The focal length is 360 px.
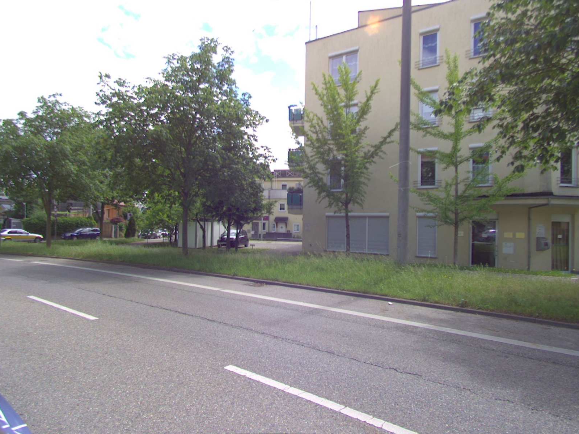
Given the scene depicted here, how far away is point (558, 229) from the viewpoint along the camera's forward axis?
16.1m

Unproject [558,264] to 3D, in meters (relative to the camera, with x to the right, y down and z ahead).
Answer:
(11.64, 1.98, 16.07)

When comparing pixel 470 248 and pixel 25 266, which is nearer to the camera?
pixel 25 266

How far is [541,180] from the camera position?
14.2 meters

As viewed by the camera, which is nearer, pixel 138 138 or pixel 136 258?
pixel 138 138

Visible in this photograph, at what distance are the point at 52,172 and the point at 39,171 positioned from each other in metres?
1.32

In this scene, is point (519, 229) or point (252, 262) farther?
point (519, 229)

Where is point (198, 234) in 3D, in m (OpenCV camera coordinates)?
(-6.64, 1.24, 26.21)

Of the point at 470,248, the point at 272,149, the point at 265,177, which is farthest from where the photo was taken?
the point at 470,248

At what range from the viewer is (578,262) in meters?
15.9

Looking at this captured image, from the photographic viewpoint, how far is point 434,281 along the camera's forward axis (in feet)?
28.3

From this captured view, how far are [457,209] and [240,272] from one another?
836 centimetres

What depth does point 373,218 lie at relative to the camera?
19.1m

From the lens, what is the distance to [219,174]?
1385 cm

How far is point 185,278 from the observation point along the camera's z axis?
10.9 m

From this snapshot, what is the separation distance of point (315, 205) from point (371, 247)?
12.9 feet

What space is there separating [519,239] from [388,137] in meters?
6.99

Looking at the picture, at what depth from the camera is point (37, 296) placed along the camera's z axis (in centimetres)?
741

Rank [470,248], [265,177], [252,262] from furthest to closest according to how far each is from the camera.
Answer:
[470,248] > [265,177] > [252,262]

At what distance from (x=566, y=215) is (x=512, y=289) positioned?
11.0m

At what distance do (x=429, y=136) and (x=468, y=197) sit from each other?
444cm

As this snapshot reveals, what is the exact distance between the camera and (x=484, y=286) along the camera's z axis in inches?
319

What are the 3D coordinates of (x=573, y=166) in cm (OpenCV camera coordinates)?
(1228, -214, 1608)
